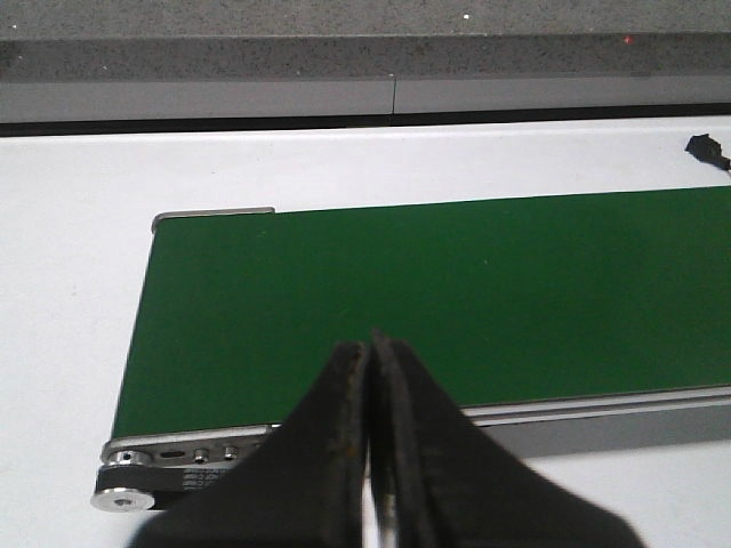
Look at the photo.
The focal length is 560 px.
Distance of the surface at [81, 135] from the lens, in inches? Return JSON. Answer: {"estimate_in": 21.2}
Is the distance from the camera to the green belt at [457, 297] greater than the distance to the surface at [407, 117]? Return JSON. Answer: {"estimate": false}
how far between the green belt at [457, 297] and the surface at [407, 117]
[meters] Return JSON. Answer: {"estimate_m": 0.282}
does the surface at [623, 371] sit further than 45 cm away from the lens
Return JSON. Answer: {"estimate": false}
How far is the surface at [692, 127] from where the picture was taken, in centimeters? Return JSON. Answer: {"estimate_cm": 56.2}
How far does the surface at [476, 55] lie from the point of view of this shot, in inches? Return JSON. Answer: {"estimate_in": 20.0}
